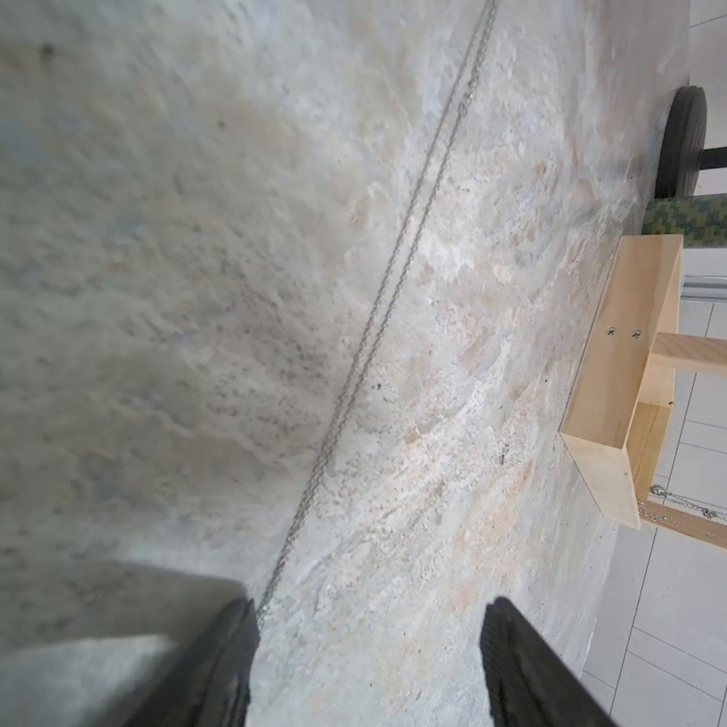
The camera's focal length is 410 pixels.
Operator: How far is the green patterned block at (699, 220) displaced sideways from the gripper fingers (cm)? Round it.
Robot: 27 centimeters right.
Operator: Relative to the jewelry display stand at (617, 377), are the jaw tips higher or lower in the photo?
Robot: Lower.
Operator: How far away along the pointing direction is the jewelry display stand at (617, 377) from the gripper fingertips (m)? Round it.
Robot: 0.18 meters.
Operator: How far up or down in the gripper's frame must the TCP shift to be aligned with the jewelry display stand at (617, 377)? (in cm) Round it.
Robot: 3 centimeters down.
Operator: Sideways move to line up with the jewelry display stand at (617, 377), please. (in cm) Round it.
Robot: 17 centimeters right.
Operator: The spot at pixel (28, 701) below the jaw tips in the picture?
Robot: Yes.
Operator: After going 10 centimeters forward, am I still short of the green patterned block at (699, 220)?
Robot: Yes.
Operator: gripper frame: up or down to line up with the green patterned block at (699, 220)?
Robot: Up.
